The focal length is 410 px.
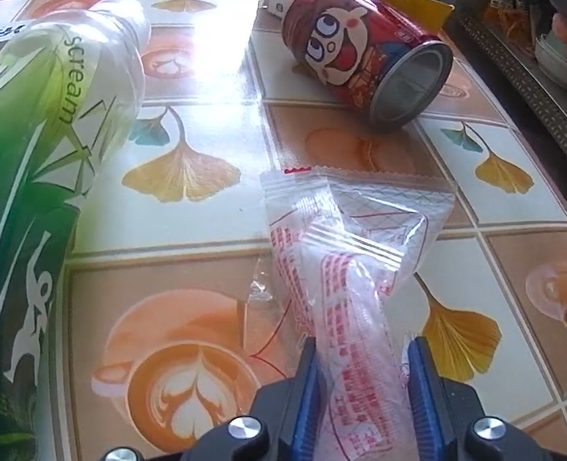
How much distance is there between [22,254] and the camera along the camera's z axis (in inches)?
3.55

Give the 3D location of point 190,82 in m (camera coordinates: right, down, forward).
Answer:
(-0.056, -0.085, 0.221)

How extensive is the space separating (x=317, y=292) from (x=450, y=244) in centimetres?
9.4

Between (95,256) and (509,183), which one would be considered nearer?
(95,256)

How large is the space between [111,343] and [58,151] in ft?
0.21

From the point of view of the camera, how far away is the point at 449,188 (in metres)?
0.21

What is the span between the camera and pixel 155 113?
20.0 cm

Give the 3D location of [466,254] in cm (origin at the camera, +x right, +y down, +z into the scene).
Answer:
(8.7, 1.1, 18.2)

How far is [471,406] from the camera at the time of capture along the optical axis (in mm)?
80

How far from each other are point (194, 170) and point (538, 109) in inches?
30.02

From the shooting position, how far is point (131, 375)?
12.2cm

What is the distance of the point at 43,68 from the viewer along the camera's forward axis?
0.11 meters

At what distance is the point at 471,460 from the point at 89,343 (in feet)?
0.39

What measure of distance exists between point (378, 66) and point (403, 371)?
149 millimetres

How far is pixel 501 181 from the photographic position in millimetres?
227

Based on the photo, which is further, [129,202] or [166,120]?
[166,120]

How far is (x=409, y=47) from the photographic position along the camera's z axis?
0.18m

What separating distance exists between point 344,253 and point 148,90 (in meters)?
0.15

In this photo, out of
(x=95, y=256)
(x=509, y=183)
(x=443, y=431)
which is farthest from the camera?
(x=509, y=183)

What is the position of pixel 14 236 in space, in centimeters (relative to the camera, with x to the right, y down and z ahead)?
(-6.9, 0.0, 8.7)

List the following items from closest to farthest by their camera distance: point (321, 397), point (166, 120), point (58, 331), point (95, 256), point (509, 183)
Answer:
1. point (321, 397)
2. point (58, 331)
3. point (95, 256)
4. point (166, 120)
5. point (509, 183)

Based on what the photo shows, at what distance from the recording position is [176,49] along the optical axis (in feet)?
0.80

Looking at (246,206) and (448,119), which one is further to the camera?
(448,119)
